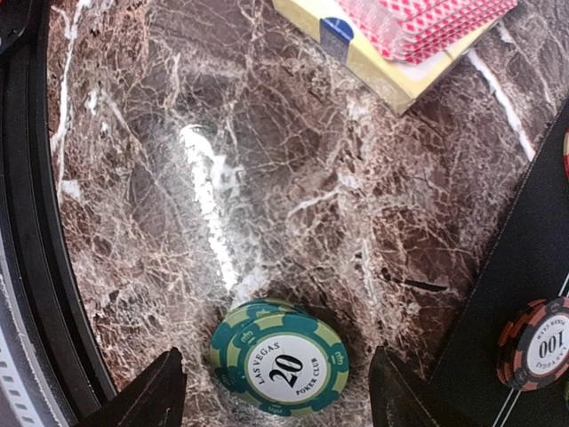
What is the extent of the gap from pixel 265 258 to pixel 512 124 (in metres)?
0.110

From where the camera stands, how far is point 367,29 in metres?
0.076

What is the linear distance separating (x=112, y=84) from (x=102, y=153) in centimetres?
3.2

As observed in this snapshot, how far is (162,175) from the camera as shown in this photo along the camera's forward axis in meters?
0.111

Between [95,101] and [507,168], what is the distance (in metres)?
0.176

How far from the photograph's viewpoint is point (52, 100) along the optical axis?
121 millimetres

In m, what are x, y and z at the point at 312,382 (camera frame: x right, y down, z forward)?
(0.012, 0.054, 0.088)

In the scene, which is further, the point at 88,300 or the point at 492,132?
the point at 88,300

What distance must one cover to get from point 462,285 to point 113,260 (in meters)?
0.139

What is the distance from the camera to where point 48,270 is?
0.122 meters

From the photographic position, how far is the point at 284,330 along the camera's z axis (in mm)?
89

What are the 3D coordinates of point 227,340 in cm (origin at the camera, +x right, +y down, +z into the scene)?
(-1.6, 4.1, 9.3)

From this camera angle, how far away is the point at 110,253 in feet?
0.379

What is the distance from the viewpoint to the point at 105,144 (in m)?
0.116

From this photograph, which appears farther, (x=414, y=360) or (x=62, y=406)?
(x=62, y=406)

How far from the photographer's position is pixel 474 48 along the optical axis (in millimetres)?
92

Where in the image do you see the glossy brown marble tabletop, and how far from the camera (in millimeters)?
(293, 196), 104 millimeters
